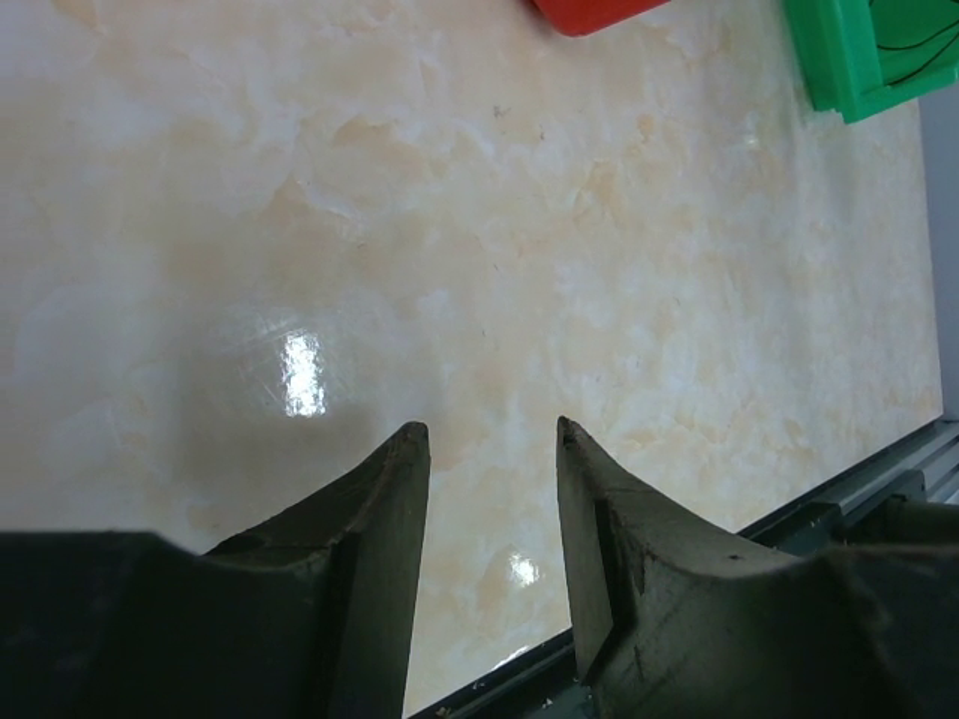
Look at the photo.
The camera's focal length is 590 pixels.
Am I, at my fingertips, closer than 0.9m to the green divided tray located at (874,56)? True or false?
True.

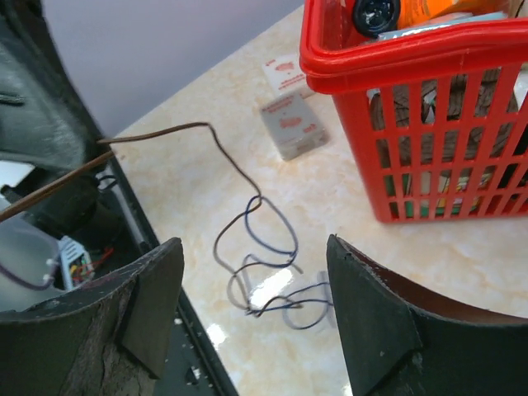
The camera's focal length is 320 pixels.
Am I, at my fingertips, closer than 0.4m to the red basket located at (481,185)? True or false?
True.

